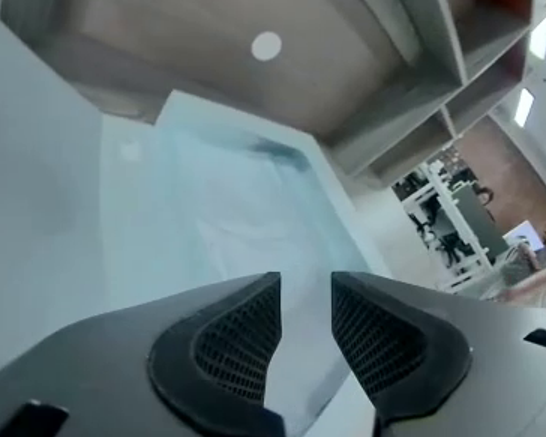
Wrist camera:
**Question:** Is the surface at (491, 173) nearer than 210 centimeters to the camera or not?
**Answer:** nope

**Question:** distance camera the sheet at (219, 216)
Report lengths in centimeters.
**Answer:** approximately 23.4 centimeters

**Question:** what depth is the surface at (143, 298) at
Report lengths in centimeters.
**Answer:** approximately 15.8 centimeters

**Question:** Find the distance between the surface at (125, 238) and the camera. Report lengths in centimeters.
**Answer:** approximately 16.6 centimeters

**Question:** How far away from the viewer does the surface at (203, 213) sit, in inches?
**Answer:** approximately 8.8 inches

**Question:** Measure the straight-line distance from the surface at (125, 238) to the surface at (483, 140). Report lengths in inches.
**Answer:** approximately 234.9 inches

